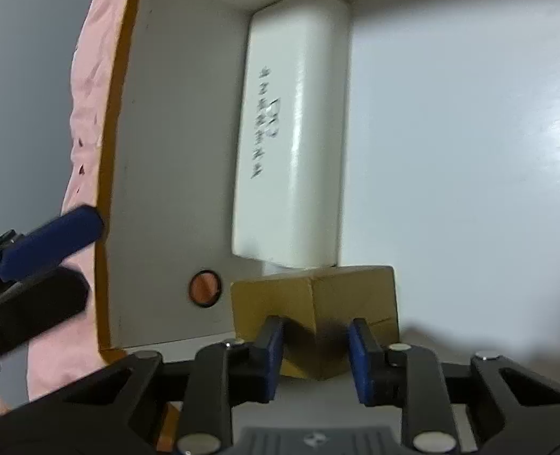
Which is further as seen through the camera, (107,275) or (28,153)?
(28,153)

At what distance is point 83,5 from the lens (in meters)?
1.22

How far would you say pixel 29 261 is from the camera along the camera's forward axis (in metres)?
0.14

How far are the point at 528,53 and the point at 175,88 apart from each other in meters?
0.18

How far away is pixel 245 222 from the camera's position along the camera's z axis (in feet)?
0.76

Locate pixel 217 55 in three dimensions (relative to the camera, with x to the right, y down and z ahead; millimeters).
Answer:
(-39, -102, 222)

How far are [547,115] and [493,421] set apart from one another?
12.8 centimetres

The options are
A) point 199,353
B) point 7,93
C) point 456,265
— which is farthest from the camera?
point 7,93

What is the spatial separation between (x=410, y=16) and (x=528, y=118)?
83 mm

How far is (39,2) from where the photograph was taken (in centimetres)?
110.7

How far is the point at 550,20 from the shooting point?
0.12m

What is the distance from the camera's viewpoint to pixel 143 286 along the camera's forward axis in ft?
0.67

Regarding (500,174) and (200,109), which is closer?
(500,174)

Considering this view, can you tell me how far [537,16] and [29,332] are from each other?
9.06 inches

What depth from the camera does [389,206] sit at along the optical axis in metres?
0.19

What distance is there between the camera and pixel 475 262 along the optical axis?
0.16 metres

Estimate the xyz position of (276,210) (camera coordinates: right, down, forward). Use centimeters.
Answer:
(-0.2, -0.9, 21.5)

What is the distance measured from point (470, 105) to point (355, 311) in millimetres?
104

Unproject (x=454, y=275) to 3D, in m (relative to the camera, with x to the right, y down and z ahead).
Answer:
(0.077, 0.022, 0.166)

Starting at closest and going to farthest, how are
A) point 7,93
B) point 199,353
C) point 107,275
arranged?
1. point 199,353
2. point 107,275
3. point 7,93

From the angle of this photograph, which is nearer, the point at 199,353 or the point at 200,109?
the point at 199,353

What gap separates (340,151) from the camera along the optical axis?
0.21m

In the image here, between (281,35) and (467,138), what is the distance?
12.2 cm
